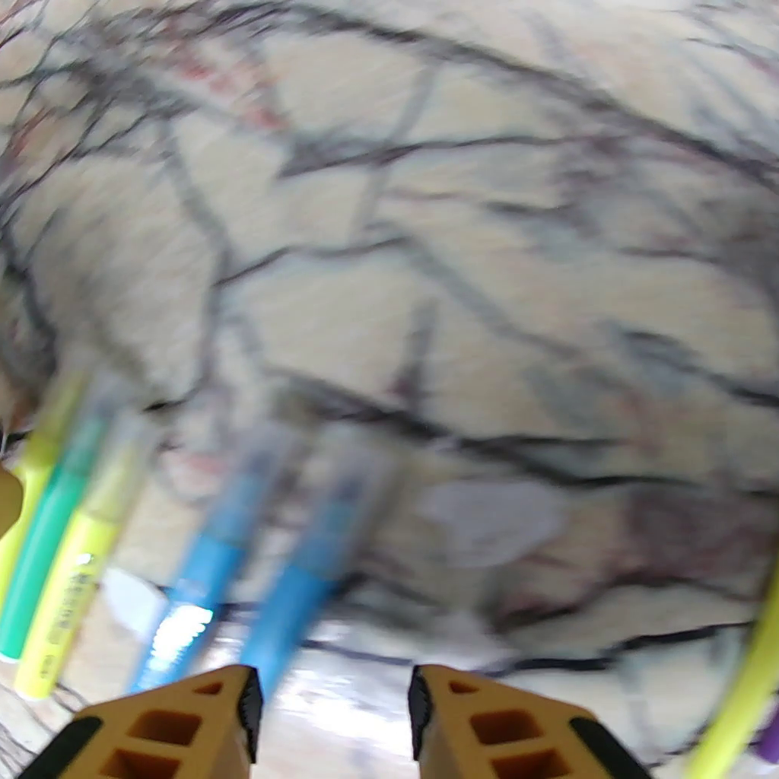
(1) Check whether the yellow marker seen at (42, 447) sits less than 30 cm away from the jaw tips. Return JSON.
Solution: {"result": true}
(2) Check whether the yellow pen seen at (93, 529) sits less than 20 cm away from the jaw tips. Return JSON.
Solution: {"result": true}
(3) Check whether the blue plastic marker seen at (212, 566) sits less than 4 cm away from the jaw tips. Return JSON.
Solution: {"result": false}
